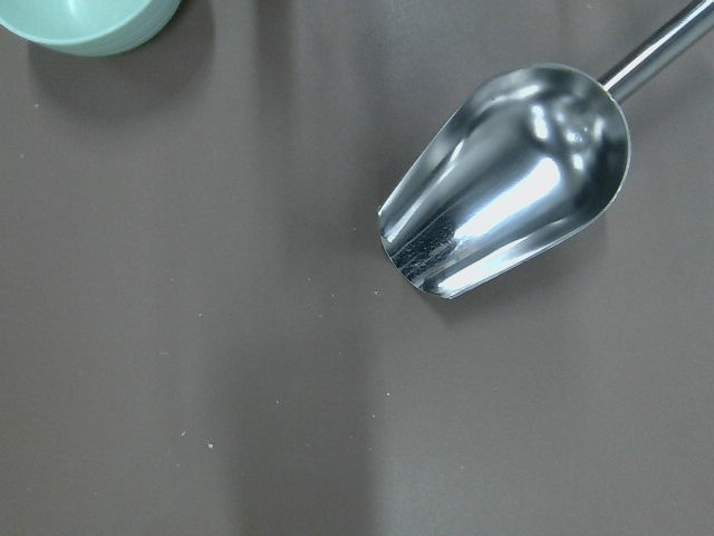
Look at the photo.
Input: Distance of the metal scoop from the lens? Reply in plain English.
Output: Looks like 11.8in.
